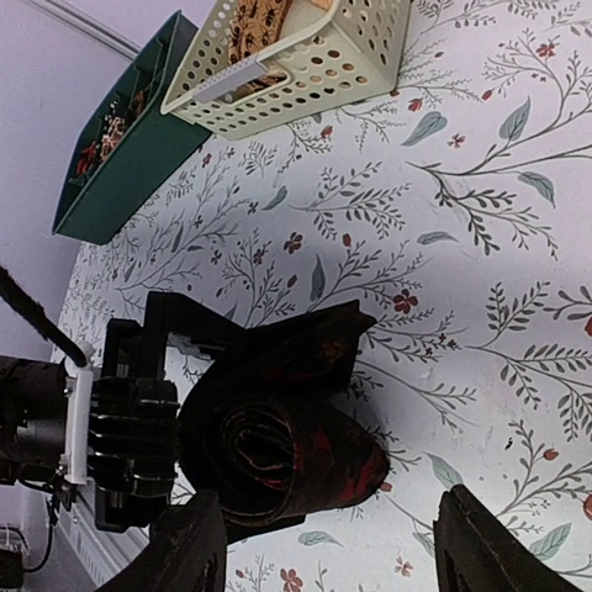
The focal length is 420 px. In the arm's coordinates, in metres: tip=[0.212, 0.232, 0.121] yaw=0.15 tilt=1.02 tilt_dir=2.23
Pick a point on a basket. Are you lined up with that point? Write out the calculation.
Basket: pixel (338, 56)
Going straight down, the gripper lands at: (481, 476)
Error right in the image ≈ -0.028 m
Error up in the image ≈ 0.251 m
Image right, in the arm's axes = (cos(yaw), sin(yaw)) = (cos(0.15), sin(0.15)) = (0.989, 0.149)
Image up, in the arm's axes = (-sin(yaw), cos(yaw)) = (-0.149, 0.989)
Move = error right × image right + error up × image up = -0.028 × (0.989, 0.149) + 0.251 × (-0.149, 0.989) = (-0.065, 0.244) m
Target = tip + move = (0.212, 0.232) + (-0.065, 0.244) = (0.147, 0.476) m
Length of the move = √((-0.065)² + 0.244²) = 0.253 m
Lined up (within 0.02 m)? 0.253 ≥ 0.02, so no
